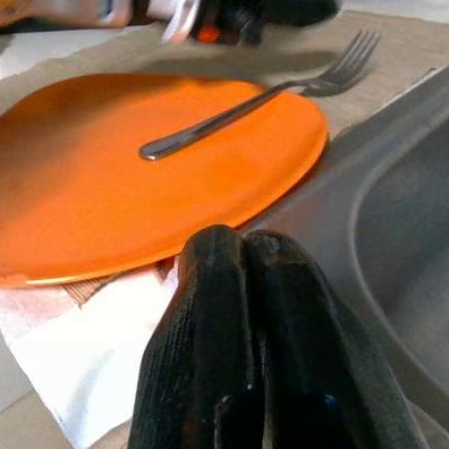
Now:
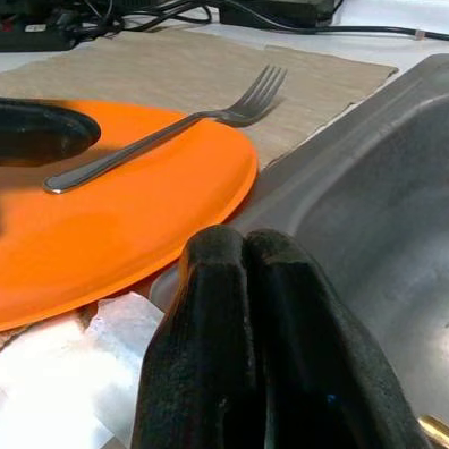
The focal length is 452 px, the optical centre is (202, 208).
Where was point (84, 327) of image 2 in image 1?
[162, 279]
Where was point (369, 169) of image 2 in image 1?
[447, 138]
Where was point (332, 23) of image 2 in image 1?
out of view
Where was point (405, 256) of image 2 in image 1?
out of view
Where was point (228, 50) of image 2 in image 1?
hidden
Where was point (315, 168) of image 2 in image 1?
[388, 137]
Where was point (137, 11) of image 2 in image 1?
out of view
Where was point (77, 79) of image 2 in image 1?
[157, 52]
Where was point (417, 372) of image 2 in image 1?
out of view
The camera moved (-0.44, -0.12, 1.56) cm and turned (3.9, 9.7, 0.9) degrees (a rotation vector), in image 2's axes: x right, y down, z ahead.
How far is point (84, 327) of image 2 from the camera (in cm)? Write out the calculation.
In image 1: (162, 279)
Lens distortion: small
With the camera's turn undone = (162, 279) rotated by (-3.9, -9.7, -0.9) degrees = (83, 315)
Disparity in y = 315 - 327 = -12 px
Pixels from centre = 315 - 208 = 107 px
Depth = (focal length * move down - pixels from centre * move ahead) / disparity = (452 * (-0.12) - 107 * 1.56) / (-12) = (-54.24 - 166.92) / (-12) = -221.16 / (-12) = 18.4 cm
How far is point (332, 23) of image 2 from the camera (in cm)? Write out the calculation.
In image 1: out of view, so can't triangulate
Estimated depth ~ 52.1 cm
